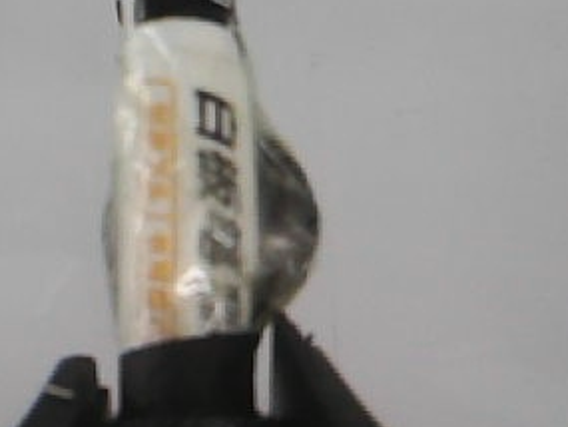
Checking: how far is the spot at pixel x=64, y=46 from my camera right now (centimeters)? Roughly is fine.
I'd say 32cm.
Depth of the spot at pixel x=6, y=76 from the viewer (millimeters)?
Somewhere near 318mm.
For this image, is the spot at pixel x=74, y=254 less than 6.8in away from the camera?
No
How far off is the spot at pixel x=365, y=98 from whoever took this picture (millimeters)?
Depth: 337mm.
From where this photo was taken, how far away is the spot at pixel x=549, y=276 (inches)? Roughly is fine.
Its depth is about 15in.
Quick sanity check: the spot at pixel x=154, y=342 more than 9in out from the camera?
No
